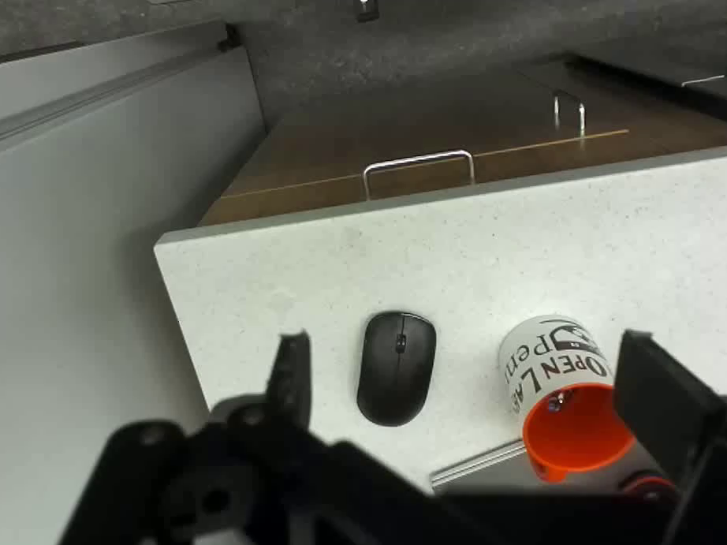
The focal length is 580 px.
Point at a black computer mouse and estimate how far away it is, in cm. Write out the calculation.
Position in the image: (397, 352)
Edge pixels: (361, 364), (430, 374)
Size in pixels = √((430 − 361)² + (374 − 364)²) = 70 px
Physical size ≈ 6.1 cm
Distance = focal length × physical size / size in pixels = 580 × 6.1 / 70 = 50.5 cm
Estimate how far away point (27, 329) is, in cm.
42.5
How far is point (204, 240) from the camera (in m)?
0.48
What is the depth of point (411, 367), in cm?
49.5
